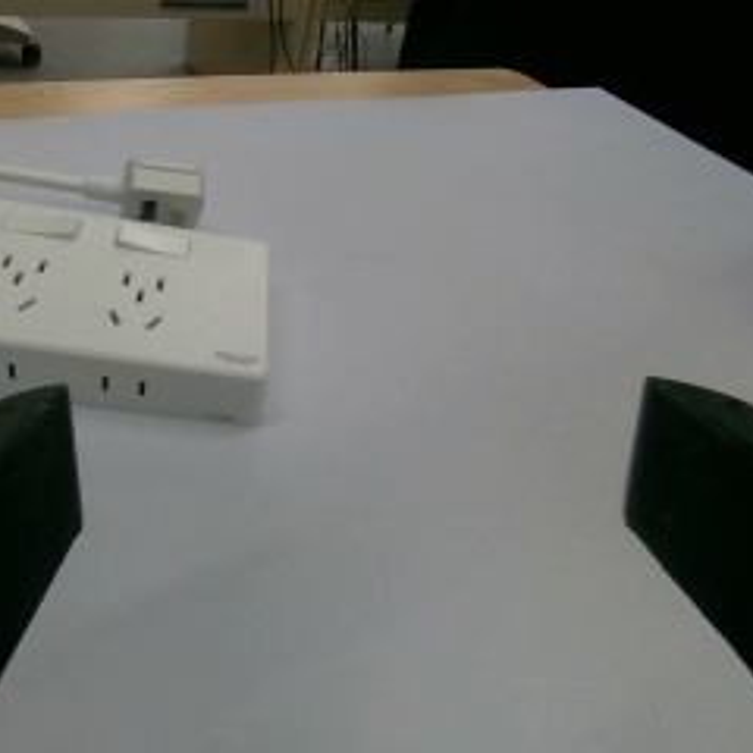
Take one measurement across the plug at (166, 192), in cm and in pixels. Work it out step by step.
Physical size ≈ 3.5 cm
Edges: (123, 186), (203, 198)
Size in the image = sqrt((203 - 123)^2 + (198 - 186)^2) = 81 px
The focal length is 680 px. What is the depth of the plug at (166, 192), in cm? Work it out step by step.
Distance = focal length * physical size / size in the image = 680 * 3.5 / 81 = 29.4 cm
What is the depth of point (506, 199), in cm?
43.1
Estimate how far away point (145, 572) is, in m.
0.200
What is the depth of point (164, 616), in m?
0.192
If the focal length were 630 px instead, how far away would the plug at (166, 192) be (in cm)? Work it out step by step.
Distance = focal length * physical size / size in the image = 630 * 3.5 / 81 = 27.2 cm
